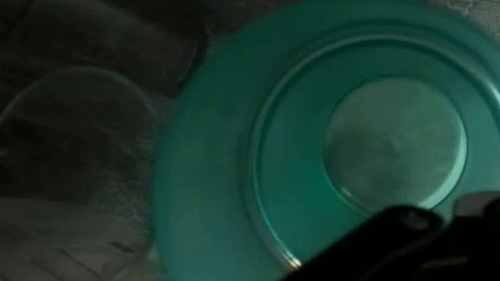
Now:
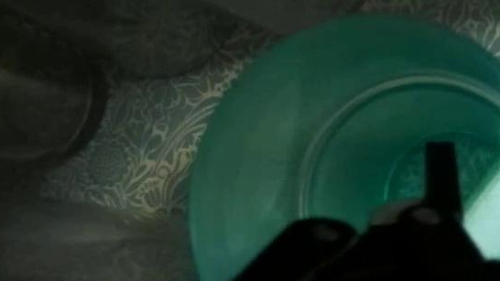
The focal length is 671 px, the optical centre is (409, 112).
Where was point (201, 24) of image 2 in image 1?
out of view
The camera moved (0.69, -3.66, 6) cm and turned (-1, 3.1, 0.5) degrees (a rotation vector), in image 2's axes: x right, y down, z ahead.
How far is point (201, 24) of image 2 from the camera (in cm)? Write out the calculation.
Same point in image 1: out of view, so can't triangulate
Depth by eye: about 31.3 cm
